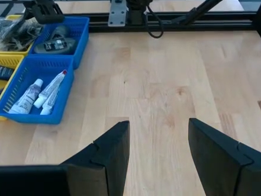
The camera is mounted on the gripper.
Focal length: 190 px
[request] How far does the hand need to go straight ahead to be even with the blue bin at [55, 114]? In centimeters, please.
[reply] 22 centimeters.
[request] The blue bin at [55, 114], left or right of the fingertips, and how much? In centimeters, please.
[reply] It's 17 centimeters to the left.
